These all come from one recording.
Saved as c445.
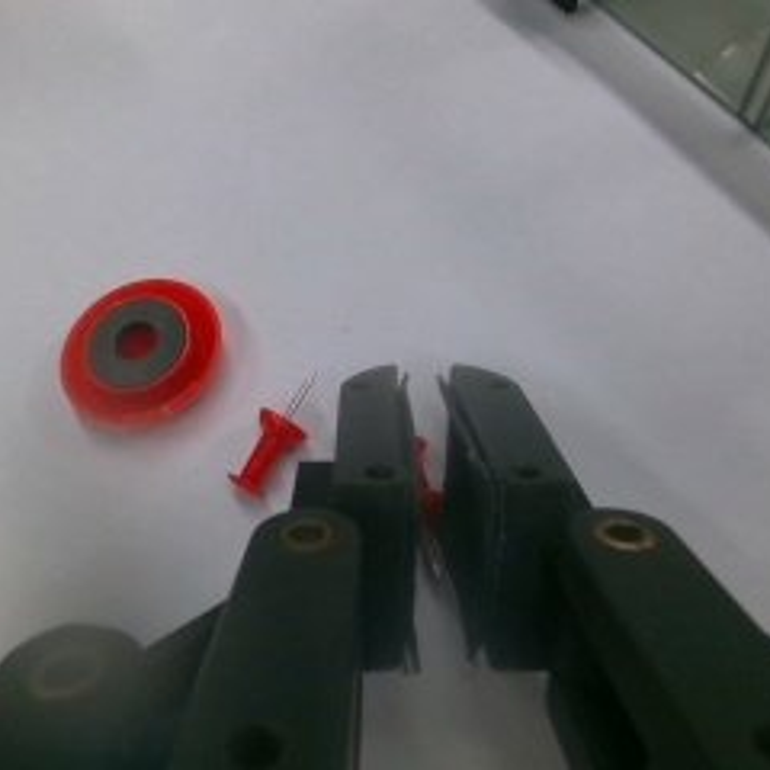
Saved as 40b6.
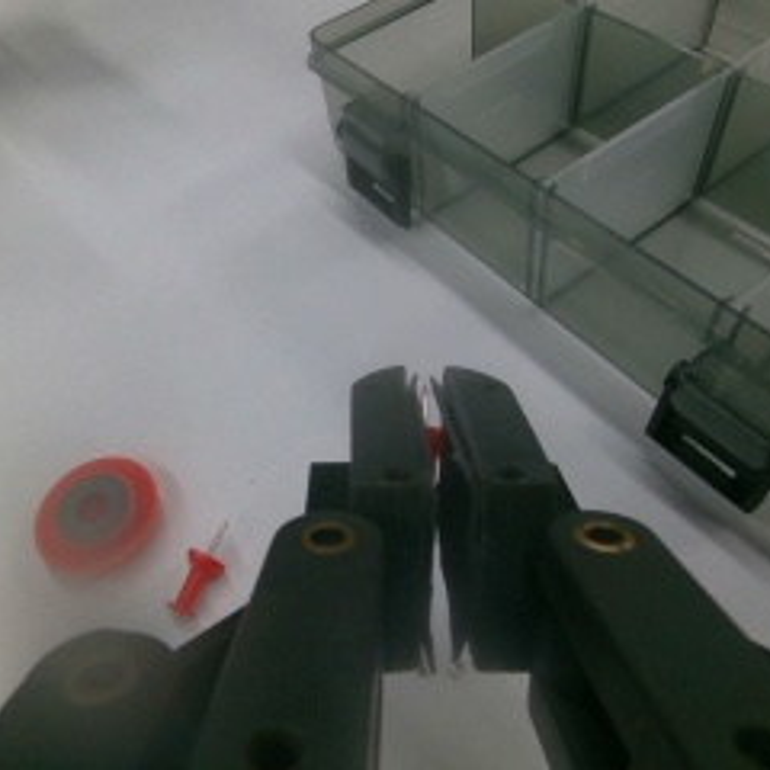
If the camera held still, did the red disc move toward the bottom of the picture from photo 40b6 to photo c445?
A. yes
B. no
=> B
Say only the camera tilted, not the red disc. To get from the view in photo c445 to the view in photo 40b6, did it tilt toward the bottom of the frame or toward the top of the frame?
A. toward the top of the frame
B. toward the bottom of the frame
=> A
